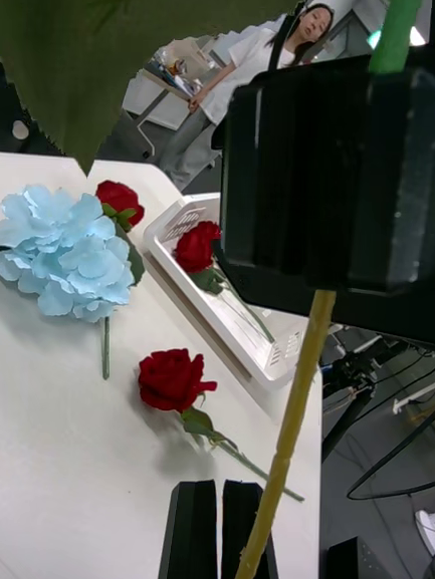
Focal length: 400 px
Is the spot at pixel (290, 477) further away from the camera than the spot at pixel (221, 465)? Yes.
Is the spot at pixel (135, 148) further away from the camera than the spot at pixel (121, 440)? Yes.
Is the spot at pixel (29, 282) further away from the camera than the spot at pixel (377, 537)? No.
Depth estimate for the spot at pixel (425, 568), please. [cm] 277.1 cm or so.
